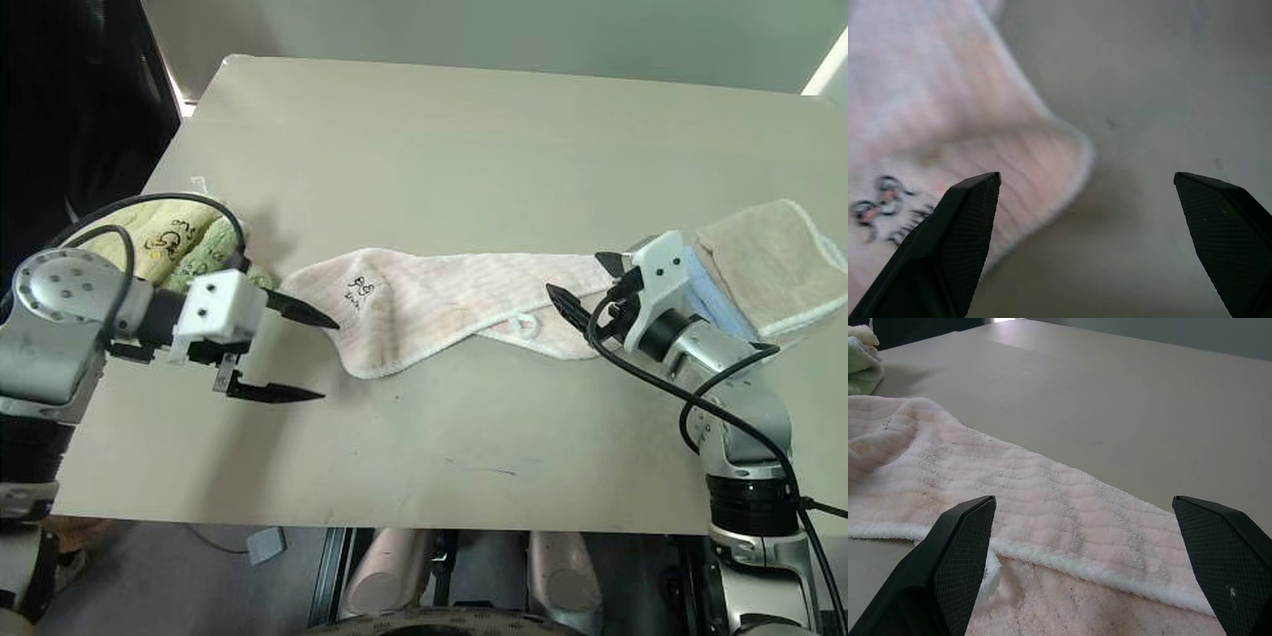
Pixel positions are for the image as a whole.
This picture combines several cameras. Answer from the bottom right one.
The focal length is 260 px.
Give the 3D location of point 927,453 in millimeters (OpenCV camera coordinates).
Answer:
(-119, -22, 239)

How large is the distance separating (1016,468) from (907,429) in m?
0.131

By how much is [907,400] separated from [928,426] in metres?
0.048

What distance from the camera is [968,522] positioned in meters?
0.076

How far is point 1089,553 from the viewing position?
0.519ft

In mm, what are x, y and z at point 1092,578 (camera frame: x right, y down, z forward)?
(20, 57, 146)

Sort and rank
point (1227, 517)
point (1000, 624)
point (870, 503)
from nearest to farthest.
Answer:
point (1227, 517), point (1000, 624), point (870, 503)

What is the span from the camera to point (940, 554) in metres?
0.061

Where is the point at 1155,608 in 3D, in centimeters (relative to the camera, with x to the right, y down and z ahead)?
(5.3, 7.2, 14.1)

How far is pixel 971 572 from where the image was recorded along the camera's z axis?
75mm

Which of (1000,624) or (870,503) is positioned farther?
(870,503)

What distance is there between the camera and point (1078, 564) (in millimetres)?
151

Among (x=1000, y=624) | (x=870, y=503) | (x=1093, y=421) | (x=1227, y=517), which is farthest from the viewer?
(x=1093, y=421)

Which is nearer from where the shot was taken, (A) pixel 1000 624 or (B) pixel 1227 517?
(B) pixel 1227 517

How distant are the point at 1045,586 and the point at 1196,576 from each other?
8.7 cm

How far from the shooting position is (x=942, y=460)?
234 millimetres

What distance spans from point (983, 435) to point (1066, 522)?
0.136m

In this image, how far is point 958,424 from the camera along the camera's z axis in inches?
10.67

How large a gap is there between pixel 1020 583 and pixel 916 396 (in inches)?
11.60

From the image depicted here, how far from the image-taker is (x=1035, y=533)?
0.168 metres

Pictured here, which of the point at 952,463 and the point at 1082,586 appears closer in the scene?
the point at 1082,586

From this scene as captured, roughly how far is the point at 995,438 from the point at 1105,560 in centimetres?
16.1

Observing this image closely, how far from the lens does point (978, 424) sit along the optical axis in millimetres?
282
